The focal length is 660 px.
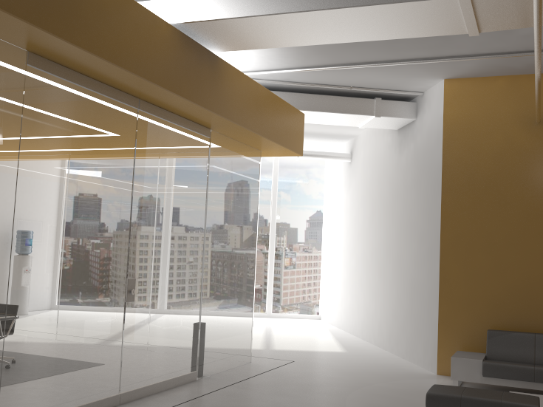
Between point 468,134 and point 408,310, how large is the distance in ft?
10.4

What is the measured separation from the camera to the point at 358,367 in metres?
10.1

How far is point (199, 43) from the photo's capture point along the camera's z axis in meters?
7.54

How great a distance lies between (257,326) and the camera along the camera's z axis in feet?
50.4

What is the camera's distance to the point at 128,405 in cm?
690

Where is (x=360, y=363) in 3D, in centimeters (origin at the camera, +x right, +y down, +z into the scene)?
(141, 256, 1050)

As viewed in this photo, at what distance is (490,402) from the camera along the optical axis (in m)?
6.10

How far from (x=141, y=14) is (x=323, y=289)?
12336mm

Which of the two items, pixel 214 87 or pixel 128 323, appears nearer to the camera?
pixel 128 323

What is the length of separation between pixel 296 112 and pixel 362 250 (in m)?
4.77

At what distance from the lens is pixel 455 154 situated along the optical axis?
32.9 feet

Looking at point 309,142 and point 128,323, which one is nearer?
point 128,323

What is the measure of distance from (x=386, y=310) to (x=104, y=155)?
7321 mm

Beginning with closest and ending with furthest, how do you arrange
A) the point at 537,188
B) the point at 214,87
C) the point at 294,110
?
1. the point at 214,87
2. the point at 537,188
3. the point at 294,110

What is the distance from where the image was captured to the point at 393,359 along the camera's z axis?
36.6 ft

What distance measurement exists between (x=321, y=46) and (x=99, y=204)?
4.00m

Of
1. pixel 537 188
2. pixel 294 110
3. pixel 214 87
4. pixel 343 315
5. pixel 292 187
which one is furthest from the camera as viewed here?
pixel 292 187

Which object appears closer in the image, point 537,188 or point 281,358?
point 537,188

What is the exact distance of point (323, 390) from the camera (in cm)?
822

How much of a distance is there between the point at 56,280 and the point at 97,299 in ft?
2.19

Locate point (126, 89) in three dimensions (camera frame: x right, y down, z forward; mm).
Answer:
(-1503, -1181, 6766)

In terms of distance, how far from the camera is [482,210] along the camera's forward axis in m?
9.80

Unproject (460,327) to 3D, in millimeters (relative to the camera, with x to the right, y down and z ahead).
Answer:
(2798, 1837, 9762)
